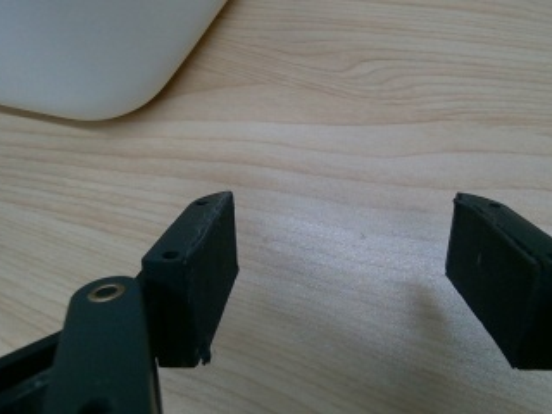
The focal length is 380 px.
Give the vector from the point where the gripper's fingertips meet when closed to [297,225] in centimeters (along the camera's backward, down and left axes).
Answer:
(-2.0, 0.0, 1.2)

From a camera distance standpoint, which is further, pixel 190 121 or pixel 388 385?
pixel 190 121

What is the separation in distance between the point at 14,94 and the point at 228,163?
0.278ft

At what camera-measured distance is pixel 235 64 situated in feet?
0.578

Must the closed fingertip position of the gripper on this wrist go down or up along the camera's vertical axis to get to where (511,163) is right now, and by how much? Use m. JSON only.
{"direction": "up", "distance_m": 0.023}

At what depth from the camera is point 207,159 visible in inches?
5.91

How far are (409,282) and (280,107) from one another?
8.9cm

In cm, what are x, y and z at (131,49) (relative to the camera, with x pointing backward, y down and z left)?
(-13.8, -5.6, 5.1)

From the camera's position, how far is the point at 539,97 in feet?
0.471

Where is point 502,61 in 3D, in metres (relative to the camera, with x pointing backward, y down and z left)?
(-0.156, -0.065, -0.100)

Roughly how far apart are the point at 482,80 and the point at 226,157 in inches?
4.44

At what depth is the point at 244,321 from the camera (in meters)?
0.117

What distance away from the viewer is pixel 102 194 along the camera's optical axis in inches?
5.87

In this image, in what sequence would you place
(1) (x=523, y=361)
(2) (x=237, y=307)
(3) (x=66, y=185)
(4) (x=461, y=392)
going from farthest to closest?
(3) (x=66, y=185)
(2) (x=237, y=307)
(4) (x=461, y=392)
(1) (x=523, y=361)

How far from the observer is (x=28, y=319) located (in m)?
0.128

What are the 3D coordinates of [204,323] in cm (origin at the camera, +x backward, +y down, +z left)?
(-7.8, 2.4, 1.4)

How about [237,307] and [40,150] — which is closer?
[237,307]

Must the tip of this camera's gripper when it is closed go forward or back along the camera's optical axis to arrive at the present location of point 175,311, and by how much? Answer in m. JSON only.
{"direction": "back", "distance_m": 0.039}

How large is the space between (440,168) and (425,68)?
0.054 m

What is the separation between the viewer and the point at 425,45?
16.7 centimetres

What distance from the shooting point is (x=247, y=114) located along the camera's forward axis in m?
0.160

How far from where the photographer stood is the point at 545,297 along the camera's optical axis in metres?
0.063

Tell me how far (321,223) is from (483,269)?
5.9cm

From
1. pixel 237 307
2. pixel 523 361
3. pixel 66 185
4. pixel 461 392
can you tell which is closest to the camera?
pixel 523 361

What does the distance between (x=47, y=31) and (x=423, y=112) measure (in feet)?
0.437

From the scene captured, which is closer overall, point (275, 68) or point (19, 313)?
point (19, 313)

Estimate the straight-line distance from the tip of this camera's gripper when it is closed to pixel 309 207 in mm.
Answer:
24
